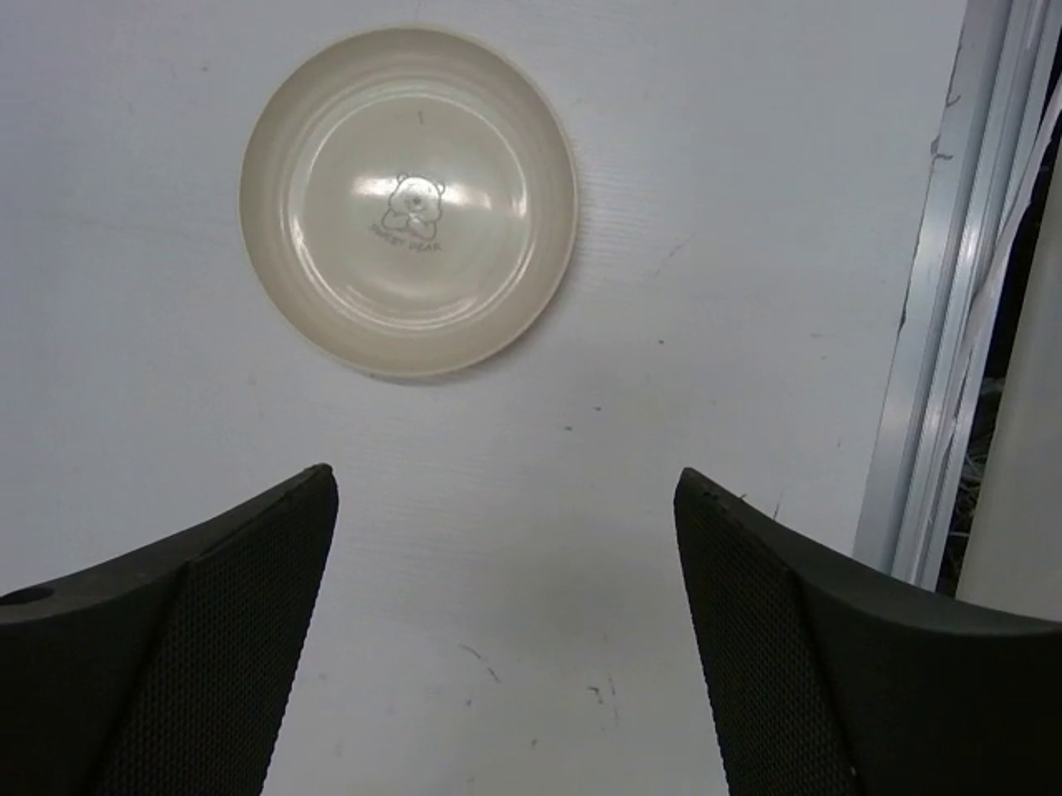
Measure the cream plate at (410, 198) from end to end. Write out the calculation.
True size: about 19.9 cm
Edges: (332, 46), (486, 355)
Size in the image = sqrt((486 - 332)^2 + (355 - 46)^2) = 345 px
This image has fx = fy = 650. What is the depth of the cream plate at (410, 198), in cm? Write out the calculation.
Depth = focal length * true size / size in the image = 650 * 19.9 / 345 = 37.5 cm
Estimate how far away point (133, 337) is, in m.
0.414
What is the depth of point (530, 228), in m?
0.396
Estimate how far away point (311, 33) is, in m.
0.389
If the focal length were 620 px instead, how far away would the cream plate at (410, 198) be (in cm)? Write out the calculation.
Depth = focal length * true size / size in the image = 620 * 19.9 / 345 = 35.8 cm
